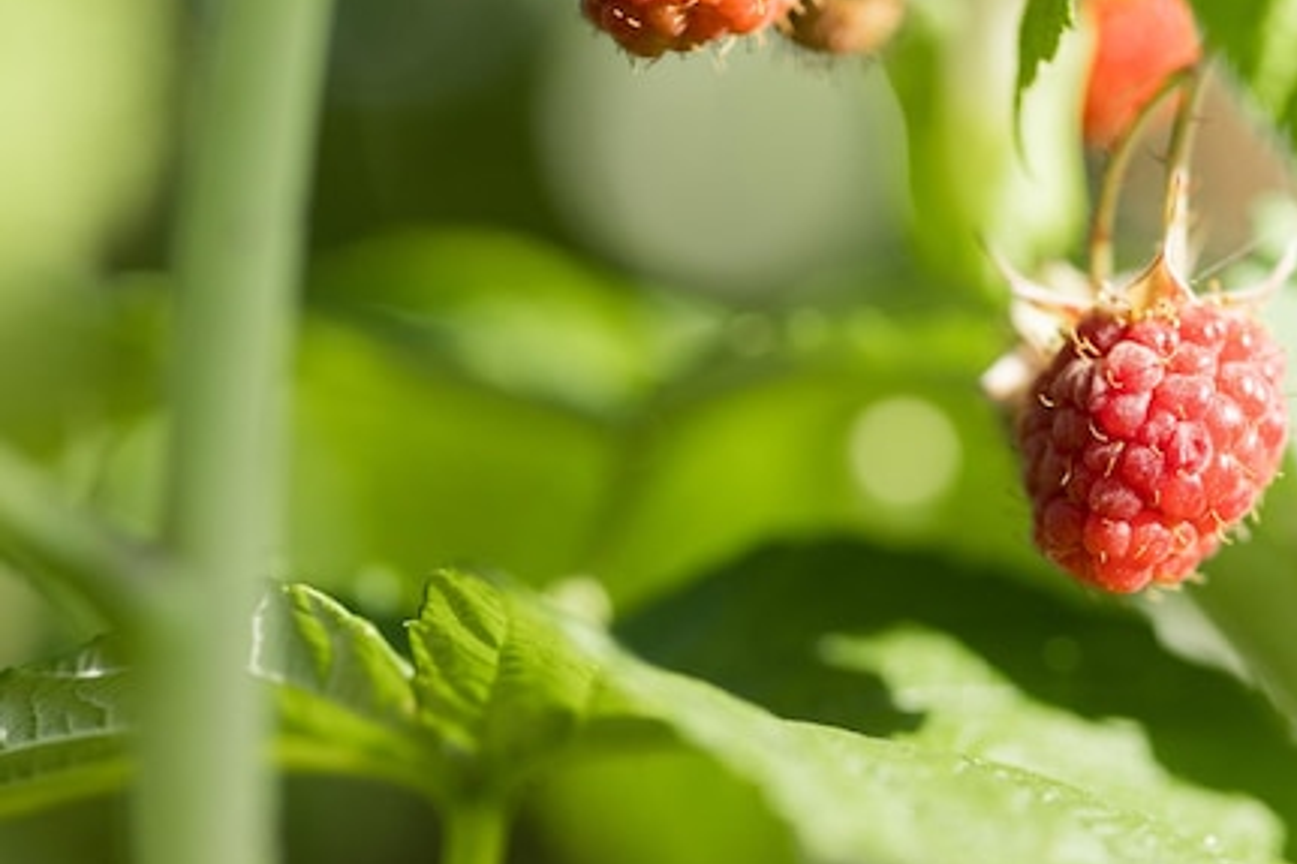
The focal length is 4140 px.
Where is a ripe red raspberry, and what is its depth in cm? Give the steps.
Location: (1151, 441)
Edges: (1069, 570), (1235, 305)
Size in the image = √((1235 − 1069)² + (570 − 305)²) = 313 px
Actual size ≈ 2.0 cm
Distance from the camera = focal length × actual size ÷ size in the image = 4140 × 2.0 ÷ 313 = 26.5 cm
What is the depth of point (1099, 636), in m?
0.301
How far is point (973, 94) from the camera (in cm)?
33.4
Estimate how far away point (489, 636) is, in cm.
25.3
